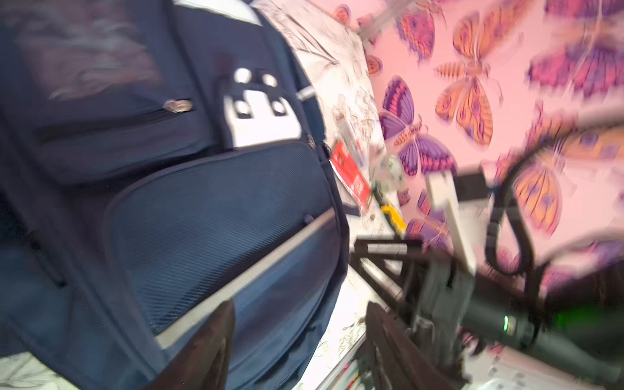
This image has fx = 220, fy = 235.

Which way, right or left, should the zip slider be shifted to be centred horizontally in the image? right
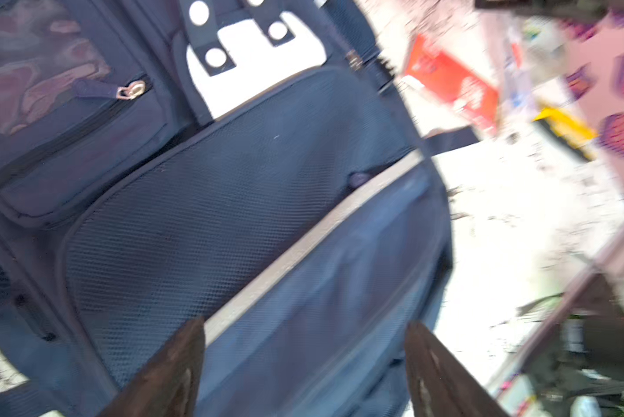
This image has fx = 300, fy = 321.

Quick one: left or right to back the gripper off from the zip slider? right
